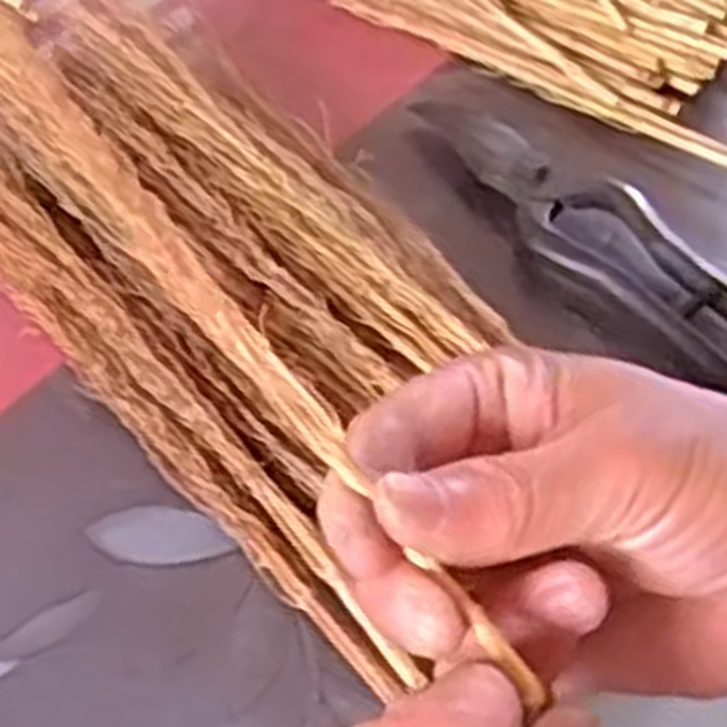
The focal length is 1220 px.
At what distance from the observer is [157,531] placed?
0.366m

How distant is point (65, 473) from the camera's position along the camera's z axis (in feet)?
1.241

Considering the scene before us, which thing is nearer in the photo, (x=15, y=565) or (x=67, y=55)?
(x=15, y=565)

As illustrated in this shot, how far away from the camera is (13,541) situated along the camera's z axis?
365 mm

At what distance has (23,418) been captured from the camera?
1.281ft

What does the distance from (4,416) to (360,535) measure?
7.97 inches

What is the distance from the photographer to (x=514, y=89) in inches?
20.00

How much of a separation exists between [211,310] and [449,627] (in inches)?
7.76

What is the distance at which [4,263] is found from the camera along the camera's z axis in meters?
0.426

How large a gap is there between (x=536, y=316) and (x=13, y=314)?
0.597 ft

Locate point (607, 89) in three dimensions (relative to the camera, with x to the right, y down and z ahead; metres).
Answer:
(0.099, -0.111, 0.482)

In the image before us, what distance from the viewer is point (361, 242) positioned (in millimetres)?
401

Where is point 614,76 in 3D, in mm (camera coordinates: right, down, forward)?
(103, -118, 490)

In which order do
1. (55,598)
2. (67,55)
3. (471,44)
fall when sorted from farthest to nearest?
(471,44) → (67,55) → (55,598)

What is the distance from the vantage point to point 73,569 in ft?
1.181

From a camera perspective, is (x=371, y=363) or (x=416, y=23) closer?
(x=371, y=363)

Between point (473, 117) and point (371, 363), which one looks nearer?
point (371, 363)

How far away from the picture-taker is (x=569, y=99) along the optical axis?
0.490 meters

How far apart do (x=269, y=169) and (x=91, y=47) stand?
3.87 inches

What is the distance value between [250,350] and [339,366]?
0.028m

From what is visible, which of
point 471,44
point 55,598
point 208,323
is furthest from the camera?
point 471,44

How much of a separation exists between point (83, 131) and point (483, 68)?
174mm

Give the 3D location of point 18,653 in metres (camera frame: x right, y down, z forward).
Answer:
(-0.093, 0.077, 0.344)
